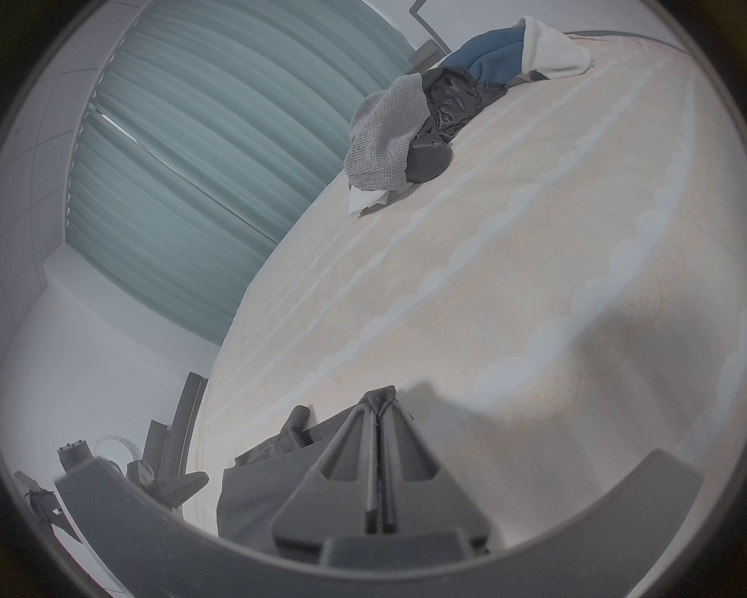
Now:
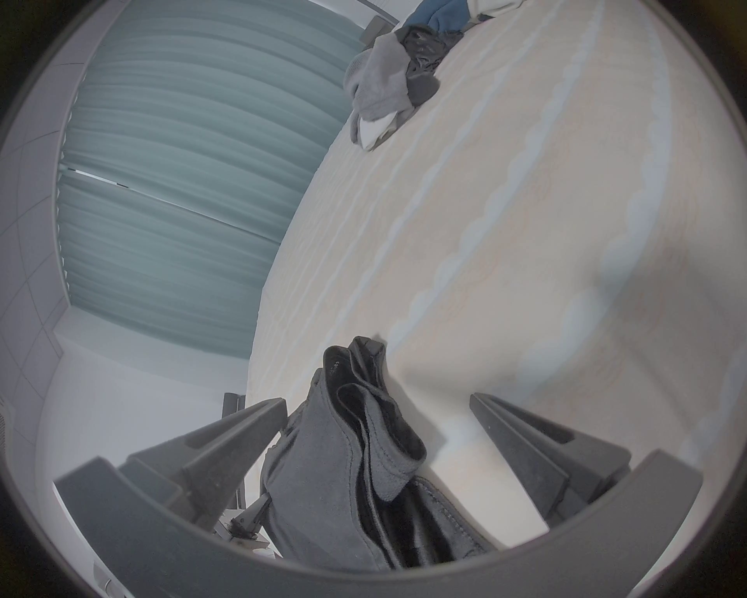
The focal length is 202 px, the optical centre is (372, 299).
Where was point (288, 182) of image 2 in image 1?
[300, 187]
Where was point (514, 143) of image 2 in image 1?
[460, 377]
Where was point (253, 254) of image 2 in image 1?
[250, 248]
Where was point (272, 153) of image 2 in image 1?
[291, 155]
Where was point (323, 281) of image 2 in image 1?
[273, 351]
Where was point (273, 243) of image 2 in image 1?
[271, 243]
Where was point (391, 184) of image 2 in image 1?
[345, 295]
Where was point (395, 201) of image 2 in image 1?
[338, 328]
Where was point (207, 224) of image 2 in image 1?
[212, 207]
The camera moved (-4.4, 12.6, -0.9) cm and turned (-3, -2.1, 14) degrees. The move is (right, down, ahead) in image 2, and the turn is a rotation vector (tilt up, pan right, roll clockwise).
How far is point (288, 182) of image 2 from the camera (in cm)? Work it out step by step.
In image 1: (300, 187)
Lens distortion: too large to triangulate
Depth ≈ 124.1 cm
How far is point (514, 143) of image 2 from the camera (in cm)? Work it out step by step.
In image 1: (460, 377)
Lens distortion: too large to triangulate
Depth ≈ 9.7 cm
